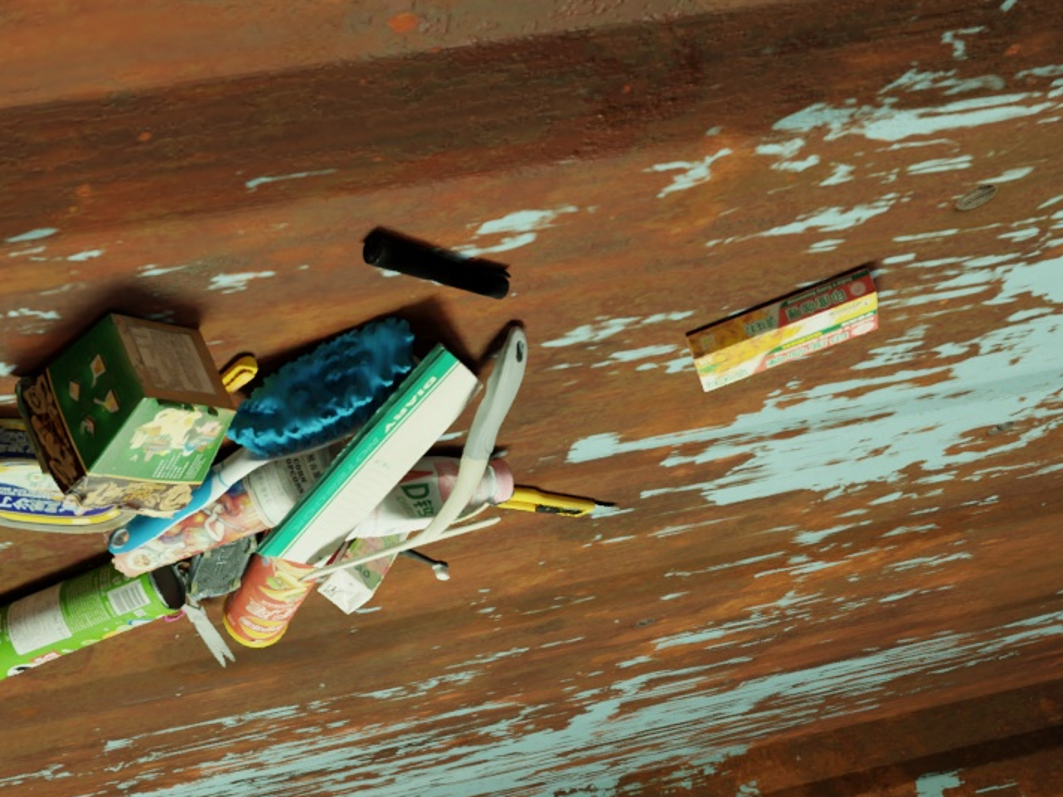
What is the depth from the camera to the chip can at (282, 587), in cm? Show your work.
Edge pixels: (228, 634), (341, 540)
Physical span across the view ≈ 14.7 cm
Span in the image = √((341 - 228)² + (634 - 540)²) = 147 px
Focal length ≈ 1370 px
Distance from the camera = focal length × physical span / span in the image = 1370 × 14.7 / 147 = 137.0 cm
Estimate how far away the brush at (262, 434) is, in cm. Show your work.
Edge pixels: (109, 538), (415, 358)
Physical span across the view ≈ 28.1 cm
Span in the image = √((415 - 109)² + (538 - 358)²) = 355 px
Distance from the camera = focal length × physical span / span in the image = 1370 × 28.1 / 355 = 108.4 cm
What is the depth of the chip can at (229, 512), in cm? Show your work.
Edge pixels: (127, 576), (341, 447)
Physical span across the view ≈ 21.4 cm
Span in the image = √((341 - 127)² + (576 - 447)²) = 250 px
Distance from the camera = focal length × physical span / span in the image = 1370 × 21.4 / 250 = 117.3 cm
